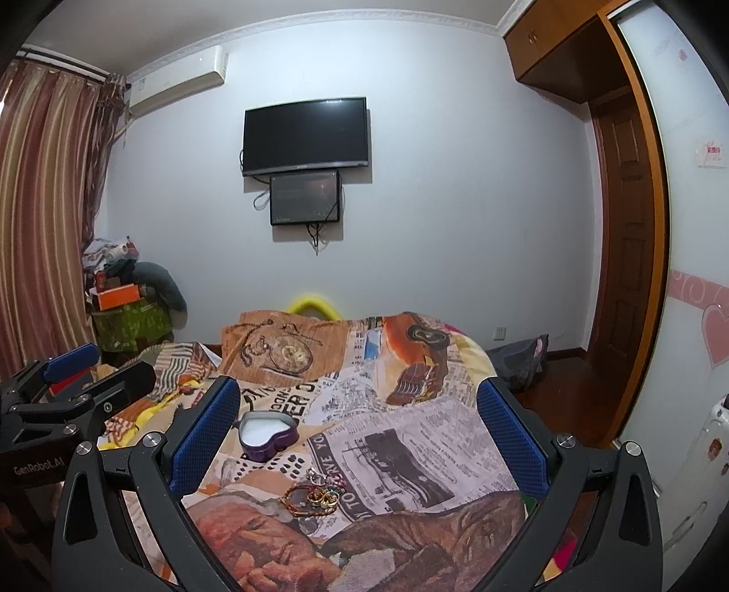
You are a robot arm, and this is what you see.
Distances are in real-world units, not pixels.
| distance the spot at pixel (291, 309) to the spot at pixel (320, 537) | 59.8 inches |
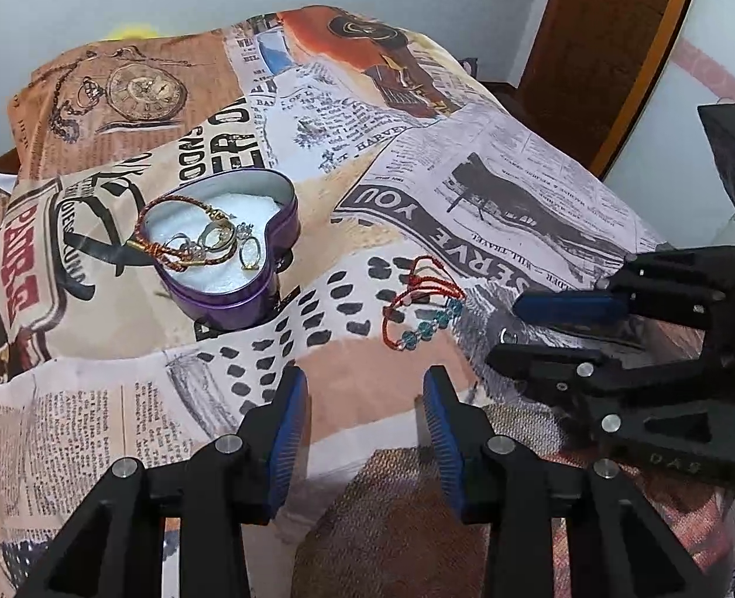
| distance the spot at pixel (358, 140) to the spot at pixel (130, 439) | 10.5 inches |
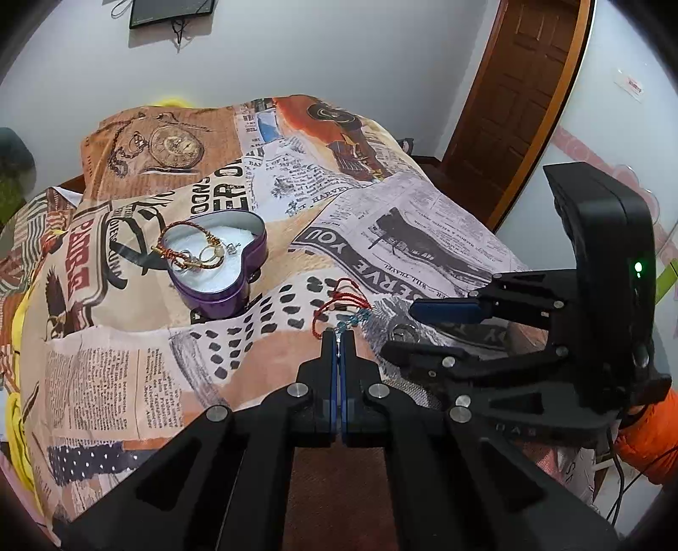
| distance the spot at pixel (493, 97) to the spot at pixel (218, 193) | 82.8 inches |
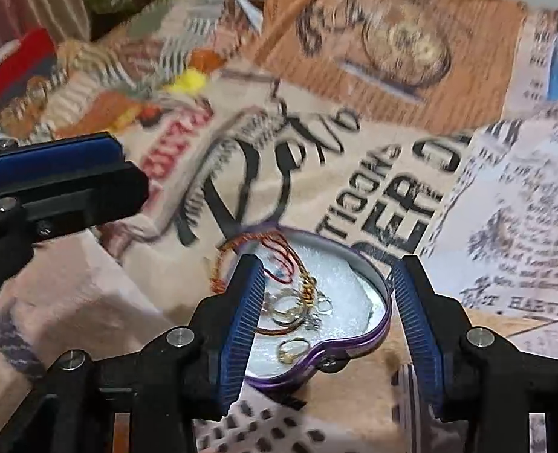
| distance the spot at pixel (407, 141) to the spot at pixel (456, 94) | 8.2 inches |
